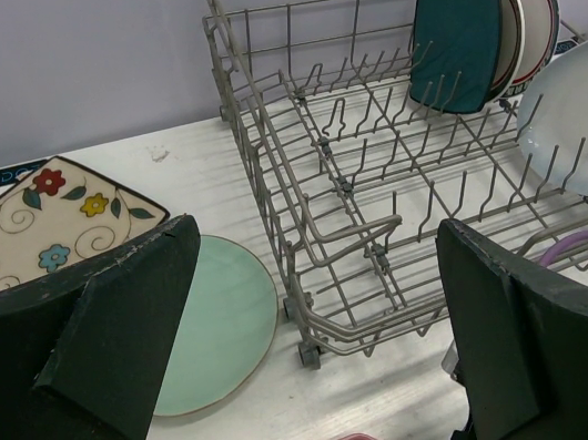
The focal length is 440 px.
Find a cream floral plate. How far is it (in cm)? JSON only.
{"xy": [64, 215], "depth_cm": 55.5}
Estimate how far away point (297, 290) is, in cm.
35.9
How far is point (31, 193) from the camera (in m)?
0.571
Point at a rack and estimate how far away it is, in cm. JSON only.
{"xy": [357, 169], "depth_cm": 62.4}
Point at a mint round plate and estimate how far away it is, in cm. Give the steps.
Pixel: (226, 326)
Edges: (205, 407), (247, 251)
Span in pixels = sqrt((247 - 205)^2 + (407 - 251)^2) = 162 px
Real span: about 17.4 cm
Distance from the camera = focal length * real span / span in pixels = 440 * 17.4 / 162 = 47.3 cm
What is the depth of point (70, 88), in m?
0.571
